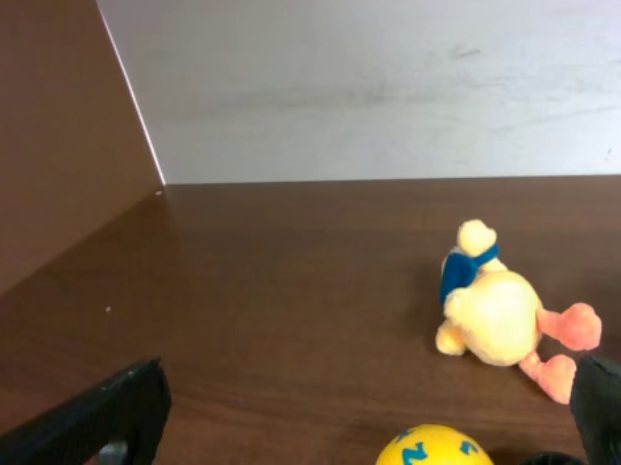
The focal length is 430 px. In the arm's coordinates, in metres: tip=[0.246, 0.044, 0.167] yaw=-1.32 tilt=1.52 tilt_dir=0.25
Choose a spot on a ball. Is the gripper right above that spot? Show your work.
Ball: at (429, 444)
Going straight down, the gripper lands: below the image
Gap right in the image ≈ 0.014 m
Gap up in the image ≈ 0.059 m
Image right, in the arm's axes = (cos(yaw), sin(yaw)) = (cos(-1.32), sin(-1.32)) = (0.248, -0.969)
Image up, in the arm's axes = (-sin(yaw), cos(yaw)) = (0.969, 0.248)
Move = gap right × image right + gap up × image up = 0.014 × (0.248, -0.969) + 0.059 × (0.969, 0.248) = (0.061, 0.001) m
Goal = tip + move = (0.246, 0.044) + (0.061, 0.001) = (0.307, 0.045) m
Length of the move = √(0.061² + 0.001²) = 0.061 m
Lined up (within 0.02 m)? 0.061 ≥ 0.02, so no
